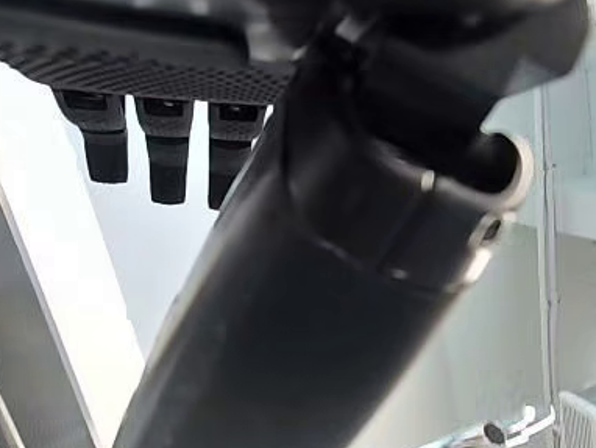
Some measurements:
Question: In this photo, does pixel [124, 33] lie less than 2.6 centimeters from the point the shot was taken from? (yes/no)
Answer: No.

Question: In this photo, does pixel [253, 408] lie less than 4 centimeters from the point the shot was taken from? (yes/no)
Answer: No.

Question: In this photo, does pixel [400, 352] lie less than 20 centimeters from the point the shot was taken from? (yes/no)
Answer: Yes.

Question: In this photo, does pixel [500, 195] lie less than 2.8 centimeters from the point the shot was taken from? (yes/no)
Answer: No.

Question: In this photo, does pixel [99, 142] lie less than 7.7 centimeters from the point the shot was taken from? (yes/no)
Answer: No.

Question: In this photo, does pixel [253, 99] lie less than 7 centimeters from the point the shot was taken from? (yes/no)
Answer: No.

